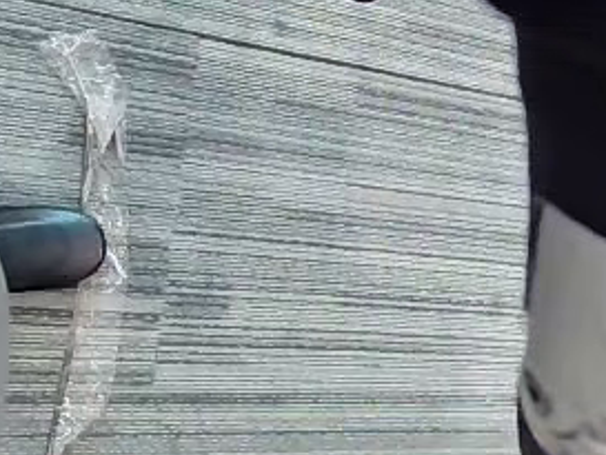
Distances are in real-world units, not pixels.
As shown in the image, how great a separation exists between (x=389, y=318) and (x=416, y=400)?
8.8 centimetres

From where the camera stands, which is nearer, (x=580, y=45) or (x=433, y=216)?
(x=580, y=45)

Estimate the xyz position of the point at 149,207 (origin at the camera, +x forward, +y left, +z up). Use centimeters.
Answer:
(60.2, 13.7, 1.9)

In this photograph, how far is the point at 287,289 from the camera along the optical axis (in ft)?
2.125

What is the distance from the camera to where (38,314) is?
1.902ft

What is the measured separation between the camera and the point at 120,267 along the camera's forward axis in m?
0.598

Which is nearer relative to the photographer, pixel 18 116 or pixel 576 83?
pixel 576 83

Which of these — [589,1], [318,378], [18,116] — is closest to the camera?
[589,1]

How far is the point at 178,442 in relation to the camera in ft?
2.050

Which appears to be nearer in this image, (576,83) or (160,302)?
(576,83)

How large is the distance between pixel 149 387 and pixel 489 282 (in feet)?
1.166

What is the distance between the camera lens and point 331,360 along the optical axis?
667mm

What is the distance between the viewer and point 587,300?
0.072 m

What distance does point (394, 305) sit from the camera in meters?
0.683

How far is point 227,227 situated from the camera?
0.626 meters

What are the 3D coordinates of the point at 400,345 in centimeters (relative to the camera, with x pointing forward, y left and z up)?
(68.9, -9.7, -11.5)

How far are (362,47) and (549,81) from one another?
61.9 centimetres

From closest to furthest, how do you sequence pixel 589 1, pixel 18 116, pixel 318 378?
pixel 589 1, pixel 18 116, pixel 318 378

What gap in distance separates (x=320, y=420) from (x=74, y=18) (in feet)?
1.419

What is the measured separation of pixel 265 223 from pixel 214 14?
7.94 inches

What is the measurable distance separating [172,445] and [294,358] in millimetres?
129

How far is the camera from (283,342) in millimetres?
650

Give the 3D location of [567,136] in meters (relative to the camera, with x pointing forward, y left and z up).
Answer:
(0.063, -0.025, 0.009)
